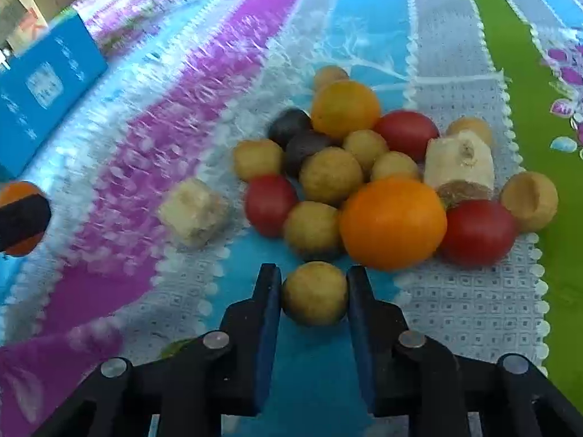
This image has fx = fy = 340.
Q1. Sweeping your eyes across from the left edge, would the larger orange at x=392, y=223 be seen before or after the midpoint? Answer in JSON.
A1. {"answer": "after"}

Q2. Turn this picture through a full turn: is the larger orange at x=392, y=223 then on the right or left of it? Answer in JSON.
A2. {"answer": "right"}

